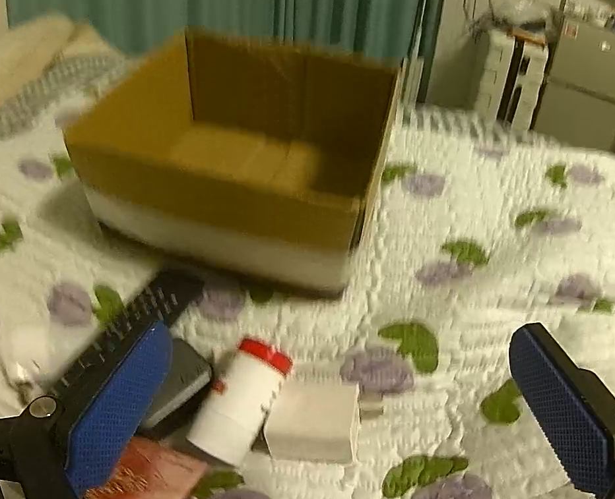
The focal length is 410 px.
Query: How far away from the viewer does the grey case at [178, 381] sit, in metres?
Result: 0.242 metres
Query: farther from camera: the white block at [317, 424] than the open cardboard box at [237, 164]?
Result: No
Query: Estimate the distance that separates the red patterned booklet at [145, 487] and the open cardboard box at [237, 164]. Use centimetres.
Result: 30.5 centimetres
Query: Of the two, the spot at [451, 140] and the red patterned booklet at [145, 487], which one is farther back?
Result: The spot at [451, 140]
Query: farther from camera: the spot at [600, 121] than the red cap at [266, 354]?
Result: Yes
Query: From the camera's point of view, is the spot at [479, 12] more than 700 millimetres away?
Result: Yes
